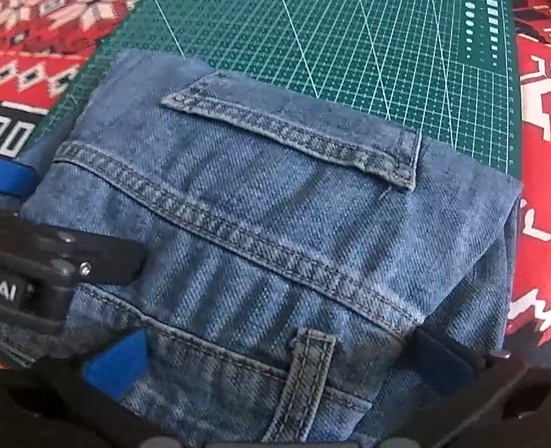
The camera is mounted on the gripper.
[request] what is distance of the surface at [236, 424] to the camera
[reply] About 13.0 cm.
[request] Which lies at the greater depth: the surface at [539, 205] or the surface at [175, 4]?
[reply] The surface at [175, 4].
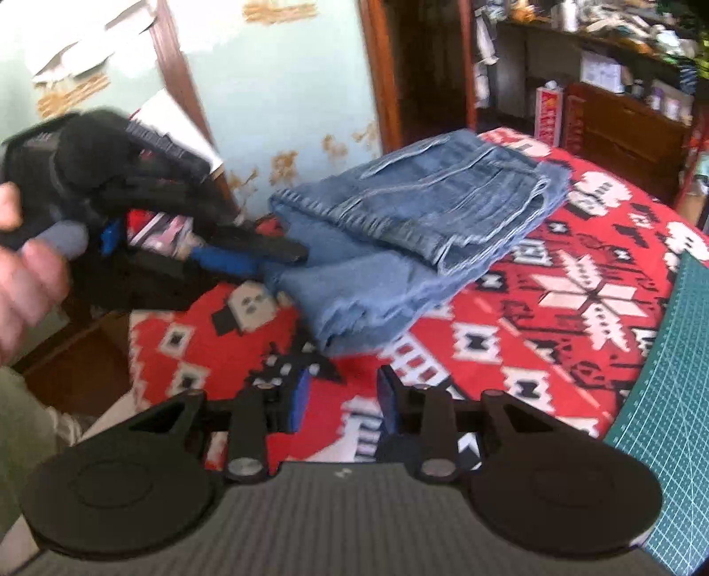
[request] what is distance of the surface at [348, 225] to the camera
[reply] About 23.8 cm.
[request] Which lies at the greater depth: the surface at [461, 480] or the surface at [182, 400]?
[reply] The surface at [182, 400].
